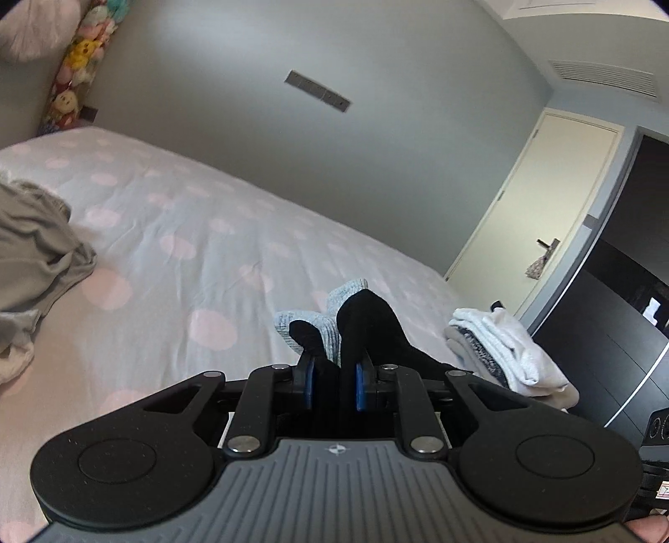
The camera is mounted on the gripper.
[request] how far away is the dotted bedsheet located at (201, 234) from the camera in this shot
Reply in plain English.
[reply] In this image, the depth of the dotted bedsheet located at (201, 234) is roughly 56 centimetres.
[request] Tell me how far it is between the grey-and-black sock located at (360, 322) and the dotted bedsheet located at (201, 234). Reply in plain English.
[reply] The grey-and-black sock located at (360, 322) and the dotted bedsheet located at (201, 234) are 51 centimetres apart.
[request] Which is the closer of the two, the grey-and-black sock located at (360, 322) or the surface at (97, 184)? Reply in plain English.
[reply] Of the two, the grey-and-black sock located at (360, 322) and the surface at (97, 184), the one nearest the camera is the grey-and-black sock located at (360, 322).
